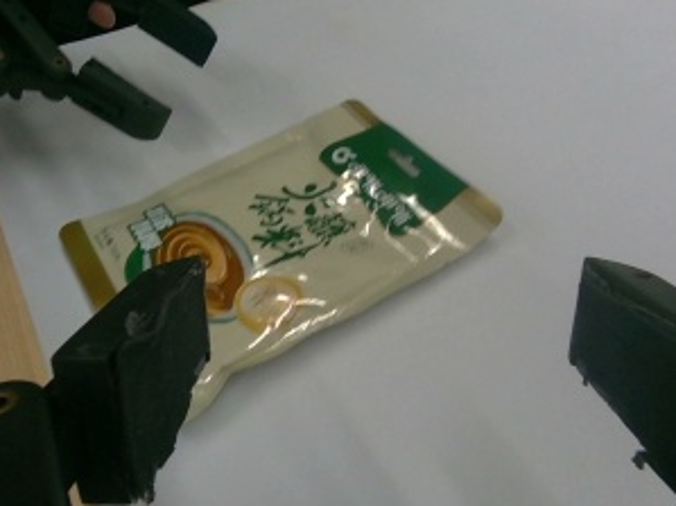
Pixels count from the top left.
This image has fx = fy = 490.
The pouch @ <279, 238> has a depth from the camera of 0.233 metres.
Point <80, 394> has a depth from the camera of 0.064 metres.
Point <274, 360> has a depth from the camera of 0.212 metres.
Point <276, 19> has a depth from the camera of 0.363 metres.
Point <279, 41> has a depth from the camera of 0.347 metres.
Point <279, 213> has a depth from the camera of 0.245 metres.
